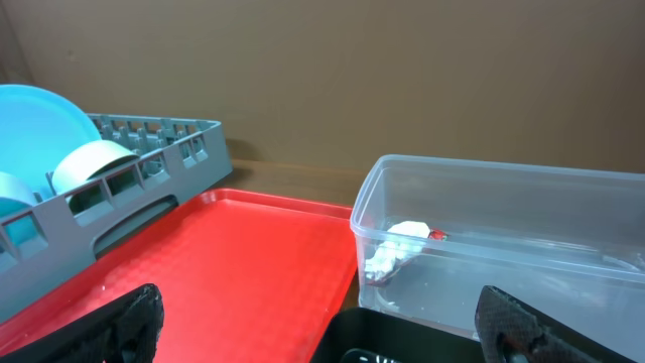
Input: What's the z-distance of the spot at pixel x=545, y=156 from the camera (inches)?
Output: I'd say 20.9 in.
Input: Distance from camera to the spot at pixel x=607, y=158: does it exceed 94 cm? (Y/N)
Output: N
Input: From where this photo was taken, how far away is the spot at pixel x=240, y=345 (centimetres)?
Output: Somewhere near 29.6 cm.
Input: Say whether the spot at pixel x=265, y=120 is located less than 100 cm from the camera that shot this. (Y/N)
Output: Y
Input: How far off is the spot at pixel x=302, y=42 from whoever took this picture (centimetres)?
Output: The spot at pixel x=302, y=42 sits about 58.1 cm away.
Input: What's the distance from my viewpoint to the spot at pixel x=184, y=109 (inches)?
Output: Around 28.6 in.
